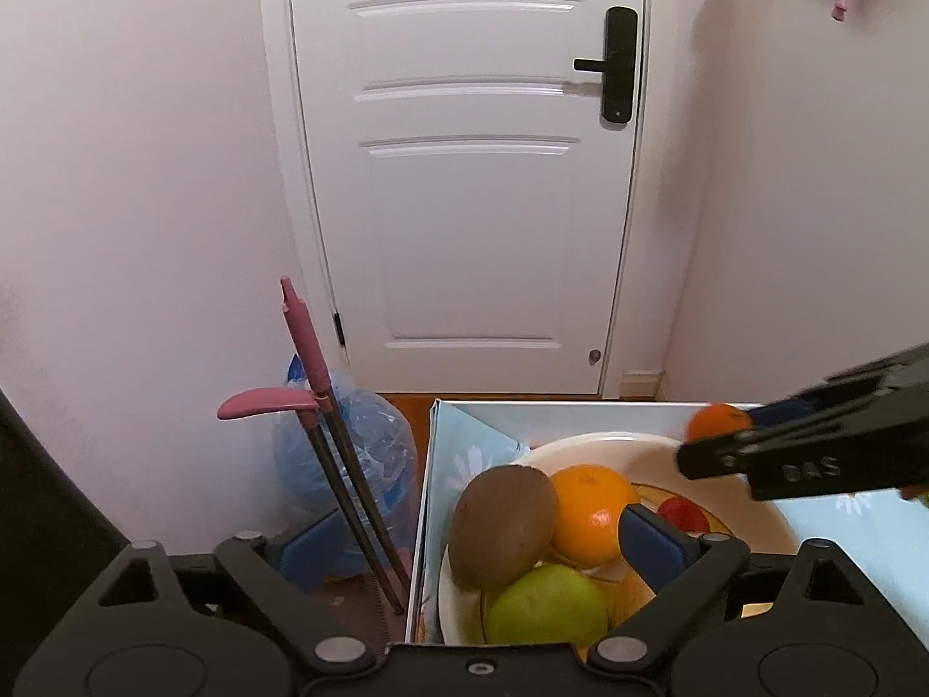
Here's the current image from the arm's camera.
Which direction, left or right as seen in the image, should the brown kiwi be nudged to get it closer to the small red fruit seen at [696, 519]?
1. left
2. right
2

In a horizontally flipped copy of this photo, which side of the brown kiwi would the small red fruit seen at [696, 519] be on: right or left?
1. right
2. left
2

